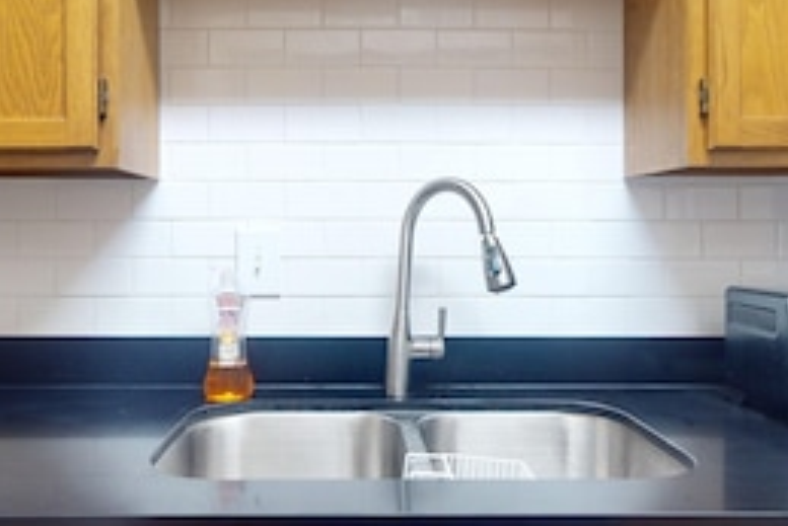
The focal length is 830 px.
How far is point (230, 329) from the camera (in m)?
1.49
